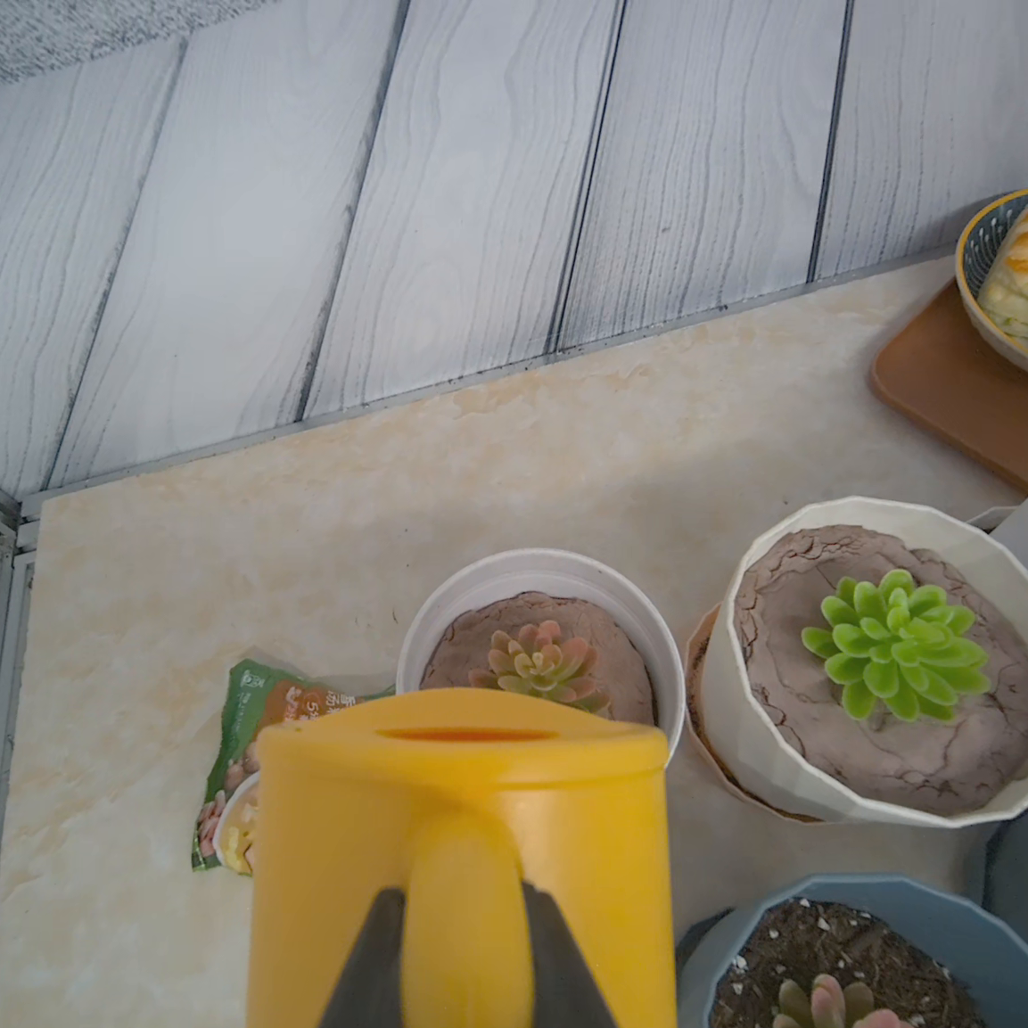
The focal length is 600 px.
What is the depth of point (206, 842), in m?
0.370
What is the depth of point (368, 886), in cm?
8.1
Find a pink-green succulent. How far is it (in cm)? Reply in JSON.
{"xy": [541, 666], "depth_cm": 28.1}
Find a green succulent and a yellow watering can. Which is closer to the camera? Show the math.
Green succulent: pixel (898, 652), depth ~ 24.8 cm
Yellow watering can: pixel (464, 930), depth ~ 6.9 cm
Depths: 6.9 < 24.8
Answer: yellow watering can
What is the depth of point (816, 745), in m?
0.256
